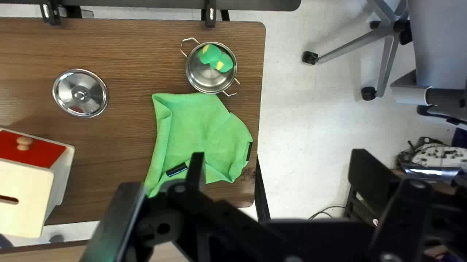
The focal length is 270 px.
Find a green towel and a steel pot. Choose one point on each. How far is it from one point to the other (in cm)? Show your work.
Green towel: pixel (204, 134), depth: about 59.8 cm
Steel pot: pixel (206, 78), depth: about 55.2 cm
Offset in the image plane: about 11.8 cm
Depth offset = 59.8 - 55.2 = 4.6 cm
Straight-line distance = sqrt(offset in the image plane^2 + depth offset^2) = sqrt(11.8^2 + 4.6^2) = 12.7 cm
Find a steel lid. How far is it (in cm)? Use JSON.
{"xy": [80, 94], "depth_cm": 52.3}
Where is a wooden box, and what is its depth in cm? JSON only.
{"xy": [25, 196], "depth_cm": 48.9}
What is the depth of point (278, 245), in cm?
7.7
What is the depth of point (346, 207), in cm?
166.3
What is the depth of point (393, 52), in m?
1.159
